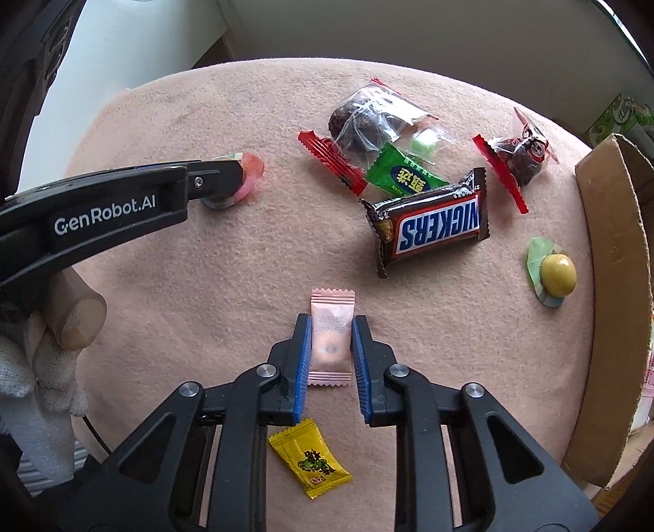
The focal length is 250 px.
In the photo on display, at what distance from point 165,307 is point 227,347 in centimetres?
4.7

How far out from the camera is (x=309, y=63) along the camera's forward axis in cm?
15.9

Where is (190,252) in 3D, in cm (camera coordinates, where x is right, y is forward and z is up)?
(-8.0, 13.1, 0.4)

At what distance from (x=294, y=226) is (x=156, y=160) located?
5.23 inches

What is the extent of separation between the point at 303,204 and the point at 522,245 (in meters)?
0.13

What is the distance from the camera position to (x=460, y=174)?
0.12 meters

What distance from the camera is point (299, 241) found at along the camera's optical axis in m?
0.13

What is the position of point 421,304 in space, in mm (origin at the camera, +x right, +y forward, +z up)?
(44, 113, -22)

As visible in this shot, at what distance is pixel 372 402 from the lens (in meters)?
0.07

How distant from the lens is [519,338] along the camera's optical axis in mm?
102

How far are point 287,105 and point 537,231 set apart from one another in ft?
0.60

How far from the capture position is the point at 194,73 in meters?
0.18

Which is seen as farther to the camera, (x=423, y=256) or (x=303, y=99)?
(x=303, y=99)

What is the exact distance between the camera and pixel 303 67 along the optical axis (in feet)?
0.52

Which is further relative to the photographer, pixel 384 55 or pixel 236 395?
pixel 384 55

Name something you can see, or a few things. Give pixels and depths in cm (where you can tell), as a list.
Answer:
- yellow ball snack (558, 274)
- pale pink candy packet (332, 303): 11.7 cm
- cardboard box (613, 287)
- yellow candy (311, 463): 9.4 cm
- green candy (403, 176): 11.8 cm

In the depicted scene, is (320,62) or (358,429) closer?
(358,429)

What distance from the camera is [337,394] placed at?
107 millimetres
